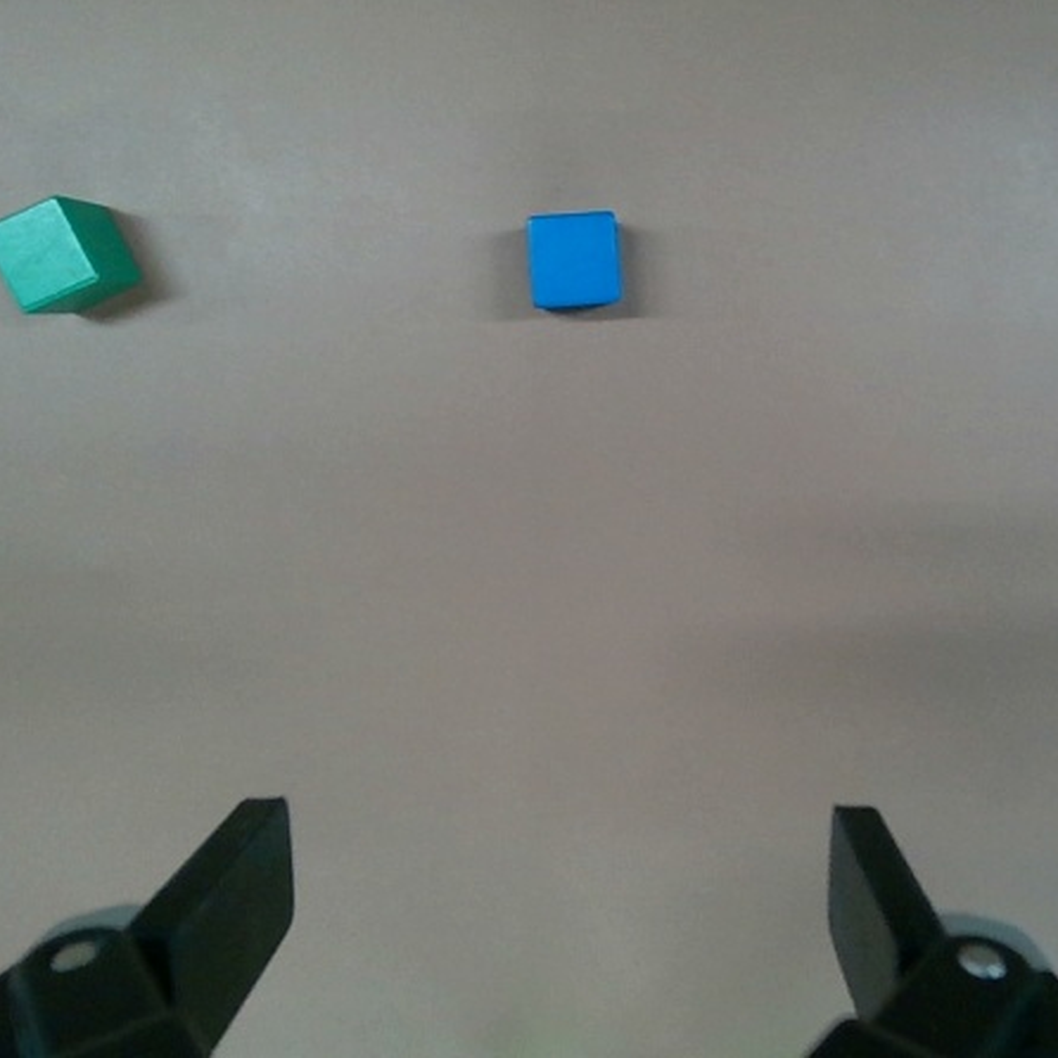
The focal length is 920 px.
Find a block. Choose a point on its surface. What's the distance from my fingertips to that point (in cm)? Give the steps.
Where the fingertips would meet: pixel (571, 826), depth ≈ 16.4 cm
Block: pixel (60, 252), depth ≈ 49.7 cm
Ahead = object depth - fingertip depth = 49.7 - 16.4 = 33.3 cm
Right of the fingertips ≈ -30.2 cm
Down from the fingertips ≈ -19.1 cm
Distance = √(ahead² + right² + down²) = √(33.3² + (-30.2)² + (-19.1)²) = 48.8 cm
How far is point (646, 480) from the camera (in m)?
0.580
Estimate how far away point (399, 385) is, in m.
0.564
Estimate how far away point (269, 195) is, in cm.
54.2
